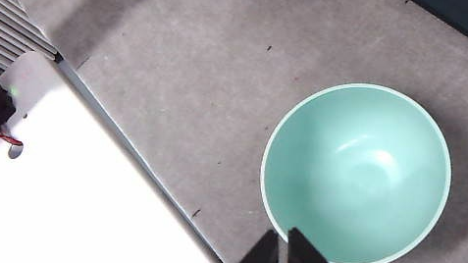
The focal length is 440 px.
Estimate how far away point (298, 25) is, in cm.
39.4
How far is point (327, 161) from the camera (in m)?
0.336
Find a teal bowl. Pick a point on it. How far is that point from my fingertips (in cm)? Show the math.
Where the fingertips would meet: pixel (284, 244), depth ≈ 12.3 cm
Teal bowl: pixel (356, 169), depth ≈ 33.3 cm
Ahead = object depth - fingertip depth = 33.3 - 12.3 = 21.0 cm
Right of the fingertips ≈ 5.6 cm
Down from the fingertips ≈ -0.6 cm
Straight-line distance = √(ahead² + right² + down²) = √(21.0² + 5.6² + (-0.6)²) = 21.7 cm
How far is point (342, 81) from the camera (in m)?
0.363
